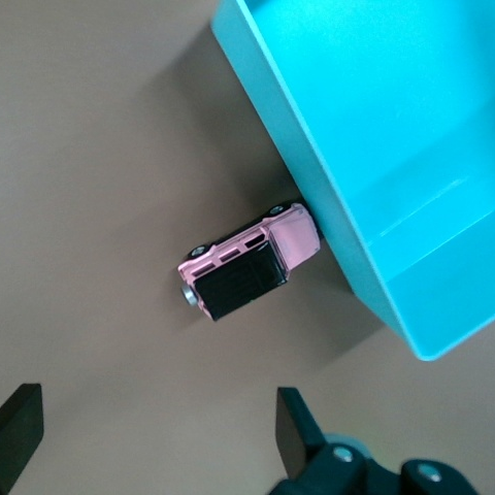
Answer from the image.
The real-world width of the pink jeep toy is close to 0.059 m.
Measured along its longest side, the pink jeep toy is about 0.130 m.
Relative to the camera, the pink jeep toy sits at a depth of 0.323 m.
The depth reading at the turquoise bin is 0.354 m.
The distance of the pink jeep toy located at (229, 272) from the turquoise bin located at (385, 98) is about 0.212 m.
